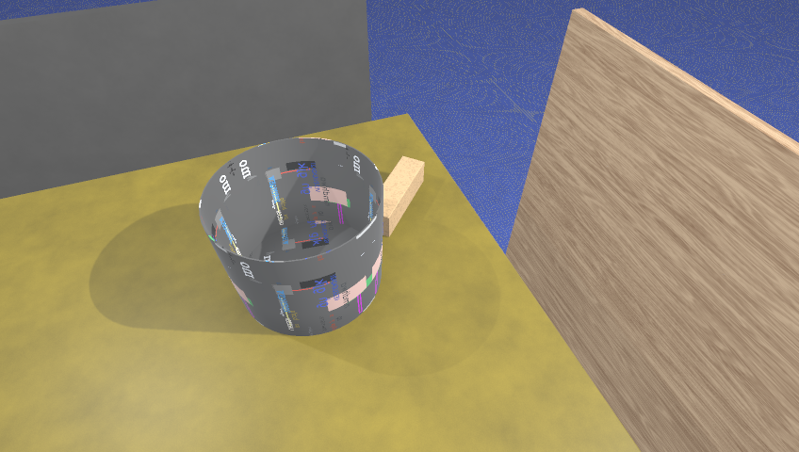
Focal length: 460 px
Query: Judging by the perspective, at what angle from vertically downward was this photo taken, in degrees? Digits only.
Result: 43
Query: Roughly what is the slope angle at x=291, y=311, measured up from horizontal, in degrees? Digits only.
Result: 87
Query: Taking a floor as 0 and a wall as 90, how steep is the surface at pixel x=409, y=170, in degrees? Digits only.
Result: 0
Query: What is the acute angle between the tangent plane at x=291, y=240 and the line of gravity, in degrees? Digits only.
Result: 90
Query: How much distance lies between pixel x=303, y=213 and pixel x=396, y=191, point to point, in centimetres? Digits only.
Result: 11.7
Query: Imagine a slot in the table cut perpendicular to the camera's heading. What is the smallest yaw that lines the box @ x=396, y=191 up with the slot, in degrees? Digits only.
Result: 66
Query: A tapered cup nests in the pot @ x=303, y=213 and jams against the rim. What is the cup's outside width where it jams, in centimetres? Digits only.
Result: 16.7
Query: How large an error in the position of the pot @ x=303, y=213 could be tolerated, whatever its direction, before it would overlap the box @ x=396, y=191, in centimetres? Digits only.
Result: 0.9
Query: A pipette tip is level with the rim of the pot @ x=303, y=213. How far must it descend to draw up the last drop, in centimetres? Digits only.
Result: 12.2
